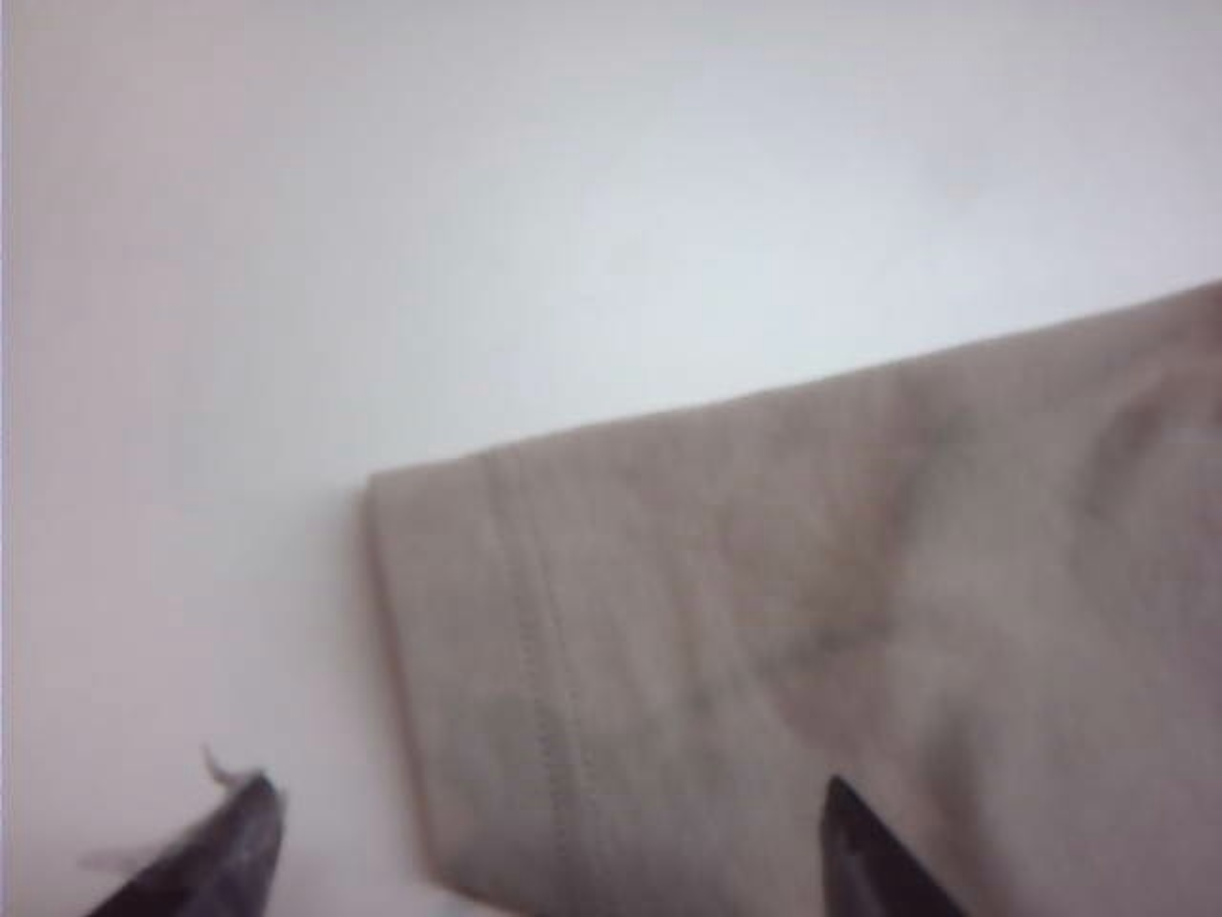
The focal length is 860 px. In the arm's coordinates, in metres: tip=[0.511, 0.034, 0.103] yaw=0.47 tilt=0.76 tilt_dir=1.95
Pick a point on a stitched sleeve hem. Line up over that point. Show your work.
Stitched sleeve hem: pixel (545, 705)
Where the gripper would land: (542, 759)
Error right in the picture ≈ 0.000 m
Error up in the picture ≈ 0.009 m
Picture right, in the arm's axes = (cos(yaw), sin(yaw)) = (cos(0.47), sin(0.47)) = (0.892, 0.453)
Picture up, in the arm's axes = (-sin(yaw), cos(yaw)) = (-0.453, 0.892)
Move = error right * picture right + error up * picture up = 0.000 * (0.892, 0.453) + 0.009 * (-0.453, 0.892) = (-0.004, 0.008) m
Goal = tip + move = (0.511, 0.034) + (-0.004, 0.008) = (0.507, 0.042) m
Distance to move = sqrt((-0.004)^2 + 0.008^2) = 0.009 m
Lined up before moving (within 0.02 m)? 0.009 < 0.02, so yes
